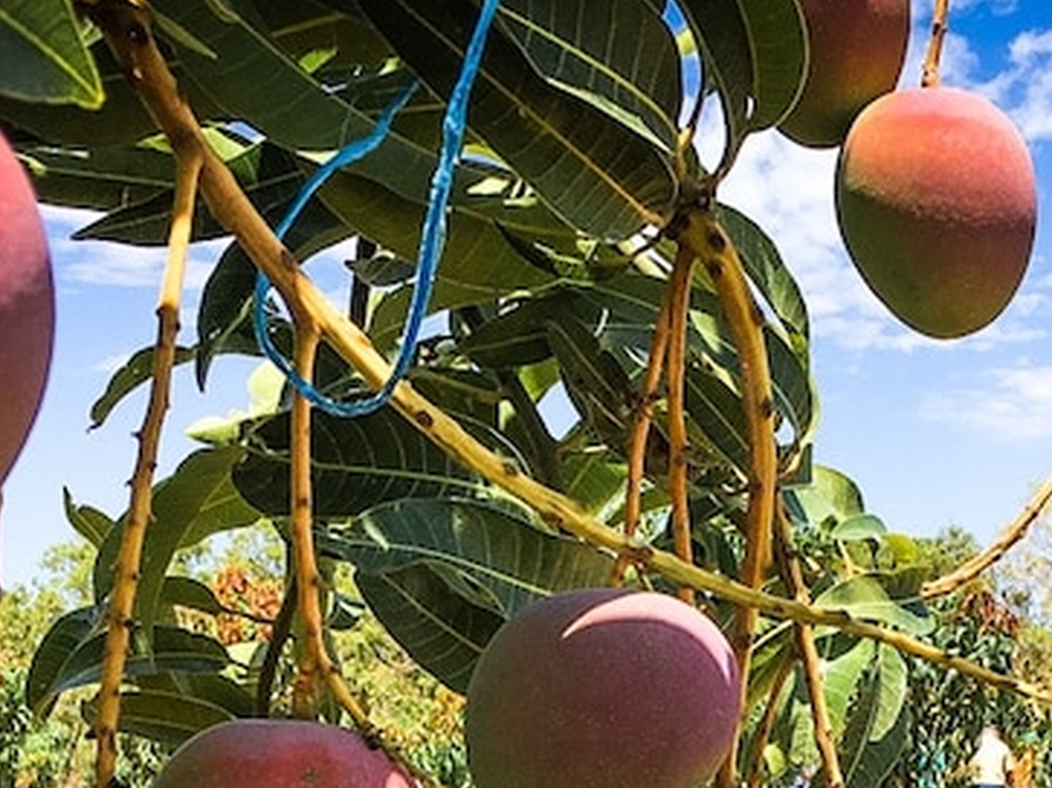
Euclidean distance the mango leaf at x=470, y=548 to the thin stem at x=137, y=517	13 cm.
